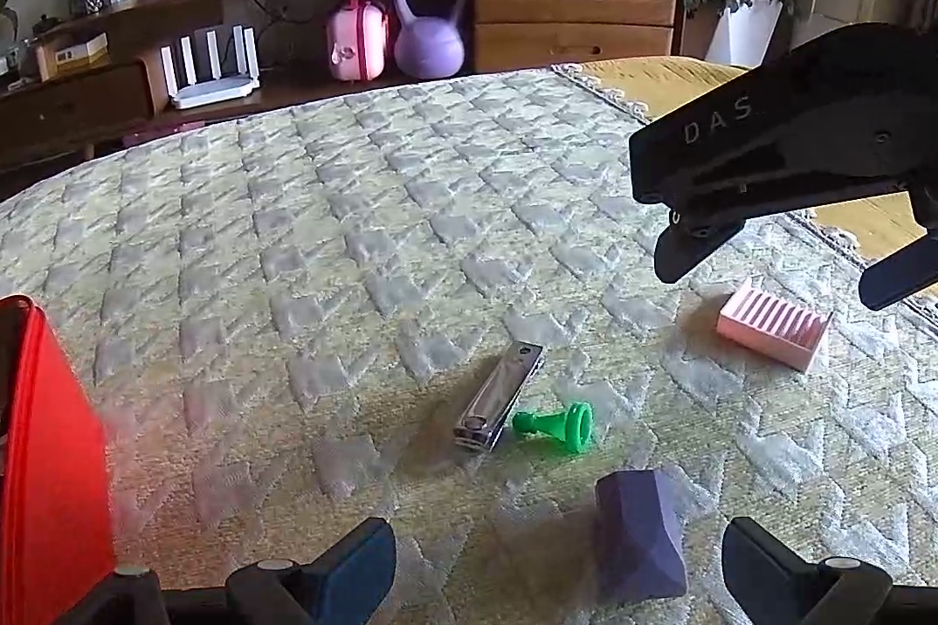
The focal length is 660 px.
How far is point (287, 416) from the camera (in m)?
0.217
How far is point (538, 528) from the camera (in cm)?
18.9
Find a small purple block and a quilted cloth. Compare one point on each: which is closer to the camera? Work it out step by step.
Small purple block: at (637, 521), depth ≈ 17.2 cm
Quilted cloth: at (283, 300), depth ≈ 26.6 cm
Comparison: 17.2 < 26.6
Closer to the camera: small purple block
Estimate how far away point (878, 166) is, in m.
0.146
